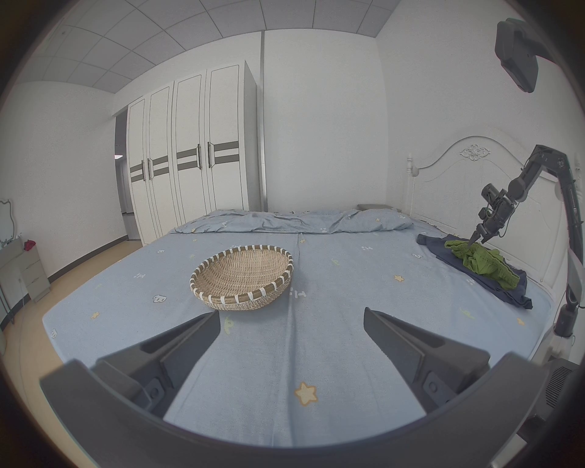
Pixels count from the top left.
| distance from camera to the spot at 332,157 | 1.731 metres |
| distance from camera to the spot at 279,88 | 1.462 metres |
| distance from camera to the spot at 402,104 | 1.146 metres |
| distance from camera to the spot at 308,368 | 0.216 metres |
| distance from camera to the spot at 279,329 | 0.295 metres |
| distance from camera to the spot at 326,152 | 1.717 metres |
